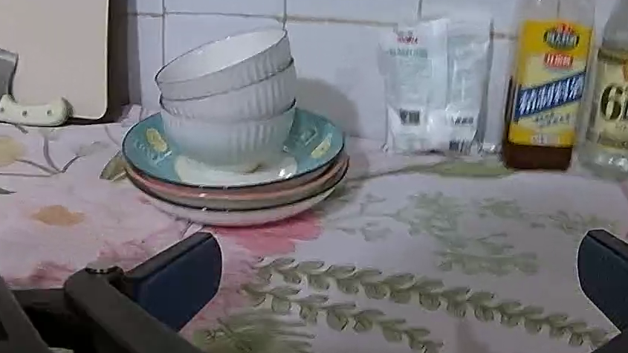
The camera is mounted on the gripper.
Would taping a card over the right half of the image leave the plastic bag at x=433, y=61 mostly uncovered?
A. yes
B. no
B. no
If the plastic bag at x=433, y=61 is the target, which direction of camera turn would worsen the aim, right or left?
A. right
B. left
B. left
